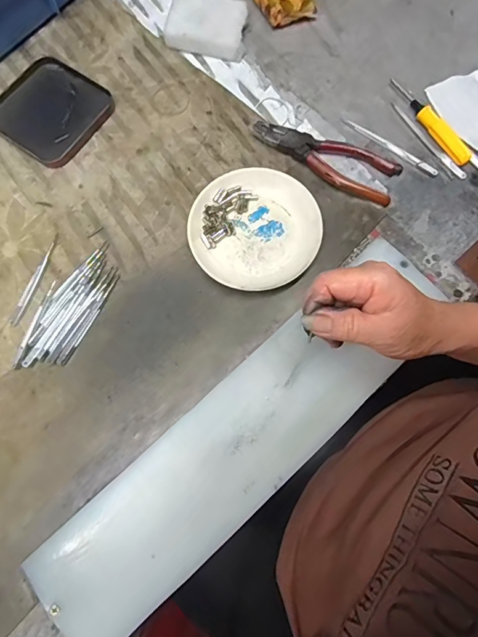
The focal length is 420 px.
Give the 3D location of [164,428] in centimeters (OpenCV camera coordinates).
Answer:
(-6.2, 9.2, 35.4)

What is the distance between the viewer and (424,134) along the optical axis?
0.423m

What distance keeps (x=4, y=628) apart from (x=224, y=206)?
0.383 m

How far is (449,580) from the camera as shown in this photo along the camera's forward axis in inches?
8.76

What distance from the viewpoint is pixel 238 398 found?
1.158 ft

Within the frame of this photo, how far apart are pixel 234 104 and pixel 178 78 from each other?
0.069m

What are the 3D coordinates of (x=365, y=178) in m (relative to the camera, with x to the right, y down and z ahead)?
(0.124, -0.138, 0.416)

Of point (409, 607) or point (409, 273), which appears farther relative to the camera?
point (409, 273)

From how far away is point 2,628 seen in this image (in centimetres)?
31.5

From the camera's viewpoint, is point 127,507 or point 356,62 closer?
point 127,507

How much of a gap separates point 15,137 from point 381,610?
1.621 ft

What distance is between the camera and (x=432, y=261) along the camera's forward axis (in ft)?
1.279

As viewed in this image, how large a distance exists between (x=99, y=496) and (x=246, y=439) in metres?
0.126

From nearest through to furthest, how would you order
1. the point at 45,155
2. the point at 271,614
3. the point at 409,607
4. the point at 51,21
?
the point at 409,607 < the point at 271,614 < the point at 45,155 < the point at 51,21

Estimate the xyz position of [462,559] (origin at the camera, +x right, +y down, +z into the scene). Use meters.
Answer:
(0.118, 0.127, 0.224)

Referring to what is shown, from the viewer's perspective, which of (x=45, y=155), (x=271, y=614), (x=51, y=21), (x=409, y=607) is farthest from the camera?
(x=51, y=21)

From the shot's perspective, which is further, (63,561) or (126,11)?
(126,11)

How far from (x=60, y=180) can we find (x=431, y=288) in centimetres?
36.7

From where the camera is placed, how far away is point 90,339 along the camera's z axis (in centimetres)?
37.4

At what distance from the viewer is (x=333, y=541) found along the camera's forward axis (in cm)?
34.2

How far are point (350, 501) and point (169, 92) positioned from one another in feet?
1.427

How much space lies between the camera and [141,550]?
32.0 centimetres

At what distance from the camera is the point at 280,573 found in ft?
1.218
